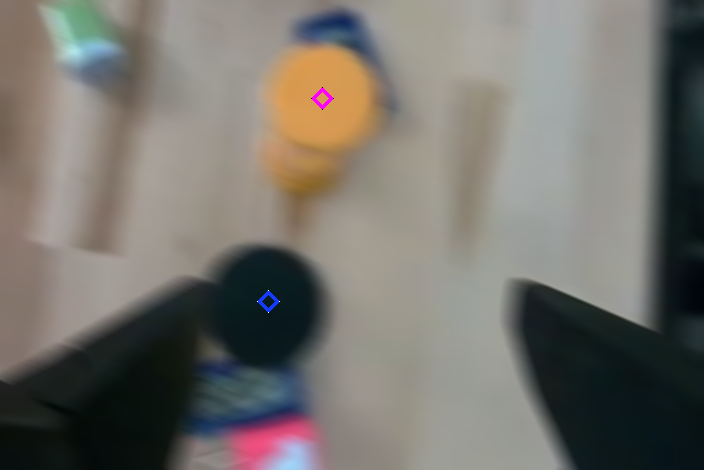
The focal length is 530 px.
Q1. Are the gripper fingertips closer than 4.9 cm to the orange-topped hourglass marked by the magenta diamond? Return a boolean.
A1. False

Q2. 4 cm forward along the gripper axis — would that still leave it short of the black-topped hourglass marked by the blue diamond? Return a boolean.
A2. True

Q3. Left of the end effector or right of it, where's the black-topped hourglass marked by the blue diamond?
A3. Left

